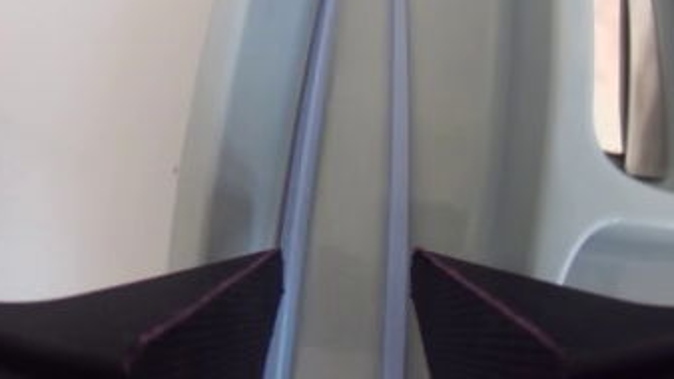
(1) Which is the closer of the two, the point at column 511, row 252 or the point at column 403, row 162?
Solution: The point at column 511, row 252
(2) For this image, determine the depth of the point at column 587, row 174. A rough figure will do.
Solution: Approximately 9 cm
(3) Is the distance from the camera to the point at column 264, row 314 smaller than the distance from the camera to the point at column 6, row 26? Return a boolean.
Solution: True
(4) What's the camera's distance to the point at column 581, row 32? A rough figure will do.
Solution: Approximately 9 cm
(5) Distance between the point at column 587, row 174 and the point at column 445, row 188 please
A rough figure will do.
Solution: Approximately 5 cm
